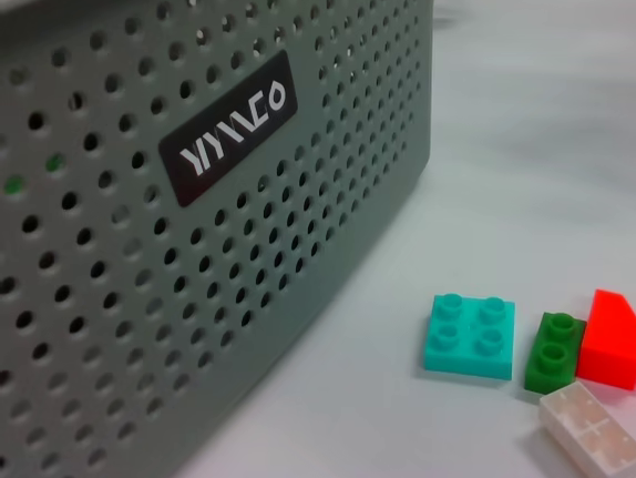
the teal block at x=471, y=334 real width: 3.1 cm
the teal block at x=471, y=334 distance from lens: 25.1 cm
